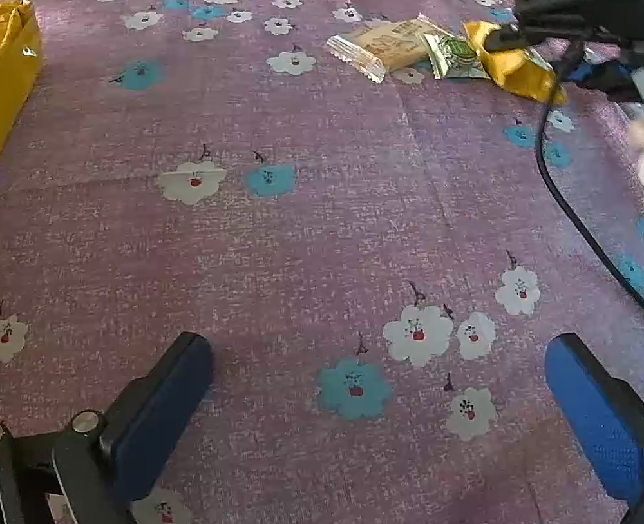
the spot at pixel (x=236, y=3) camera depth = 8.9 inches.
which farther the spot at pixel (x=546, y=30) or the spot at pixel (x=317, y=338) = The spot at pixel (x=546, y=30).
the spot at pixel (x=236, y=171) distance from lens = 6.2 inches.
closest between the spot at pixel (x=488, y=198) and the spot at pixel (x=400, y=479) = The spot at pixel (x=400, y=479).
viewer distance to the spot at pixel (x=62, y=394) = 4.1 inches.
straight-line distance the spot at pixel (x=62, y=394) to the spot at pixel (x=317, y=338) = 3.5 inches.
